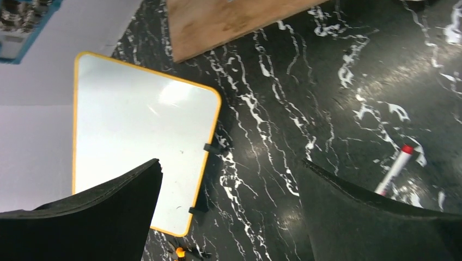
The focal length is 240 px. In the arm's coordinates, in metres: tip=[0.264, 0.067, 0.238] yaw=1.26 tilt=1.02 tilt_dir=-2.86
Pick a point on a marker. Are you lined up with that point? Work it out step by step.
Marker: pixel (403, 157)
Where the gripper would land if it went straight down: (341, 134)
Offset right in the image: about 0.071 m
Offset up in the image: about -0.022 m
Image right, in the arm's axes = (cos(yaw), sin(yaw)) = (cos(1.26), sin(1.26)) = (0.306, 0.952)
Image up, in the arm's axes = (-sin(yaw), cos(yaw)) = (-0.952, 0.306)
Move = offset right * image right + offset up * image up = 0.071 * (0.306, 0.952) + (-0.022) * (-0.952, 0.306) = (0.043, 0.061) m
Target = tip + move = (0.264, 0.067) + (0.043, 0.061) = (0.307, 0.128) m
Length of the move = sqrt(0.043^2 + 0.061^2) = 0.075 m
Lined up (within 0.02 m)? 0.075 >= 0.02, so no
